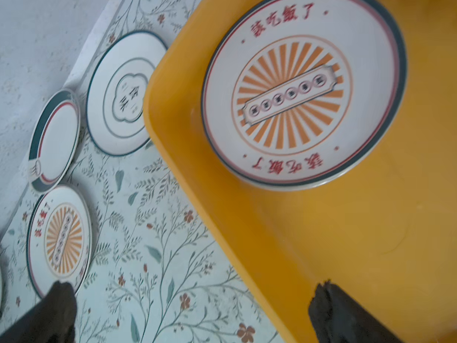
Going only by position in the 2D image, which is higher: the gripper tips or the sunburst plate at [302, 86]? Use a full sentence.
In the 2D image, the sunburst plate at [302, 86] appears higher than the gripper tips.
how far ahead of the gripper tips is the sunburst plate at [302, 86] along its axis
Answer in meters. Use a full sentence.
For the fingertips to be even with the sunburst plate at [302, 86], the arm must advance 0.166 m.
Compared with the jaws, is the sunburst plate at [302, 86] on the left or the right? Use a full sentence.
For alignment with the sunburst plate at [302, 86], the direction of travel is right.
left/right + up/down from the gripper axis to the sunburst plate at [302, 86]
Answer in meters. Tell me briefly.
You'd move 0.096 m to the right and 0.038 m up.
